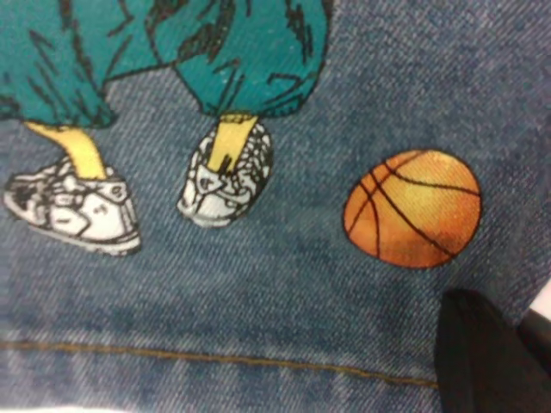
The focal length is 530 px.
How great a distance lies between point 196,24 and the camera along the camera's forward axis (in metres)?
0.090

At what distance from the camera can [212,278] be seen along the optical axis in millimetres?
118

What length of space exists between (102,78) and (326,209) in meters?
0.050

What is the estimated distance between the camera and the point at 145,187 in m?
0.106

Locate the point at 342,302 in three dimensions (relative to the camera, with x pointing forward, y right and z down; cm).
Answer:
(12.0, 1.4, 2.0)

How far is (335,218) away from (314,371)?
0.039 meters

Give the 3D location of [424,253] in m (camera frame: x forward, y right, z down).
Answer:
(0.114, 0.031, 0.009)

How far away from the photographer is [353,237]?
0.113 meters

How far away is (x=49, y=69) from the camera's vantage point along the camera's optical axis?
0.093m

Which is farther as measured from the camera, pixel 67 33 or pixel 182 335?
pixel 182 335

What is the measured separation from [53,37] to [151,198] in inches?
1.35

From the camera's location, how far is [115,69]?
0.305 feet

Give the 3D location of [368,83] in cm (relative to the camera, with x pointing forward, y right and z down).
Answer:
(9.8, 1.6, -2.4)

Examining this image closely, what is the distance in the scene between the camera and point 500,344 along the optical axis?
101mm

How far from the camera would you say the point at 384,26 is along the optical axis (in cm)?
9.3

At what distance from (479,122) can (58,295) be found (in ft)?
0.322

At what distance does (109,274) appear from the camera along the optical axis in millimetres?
120
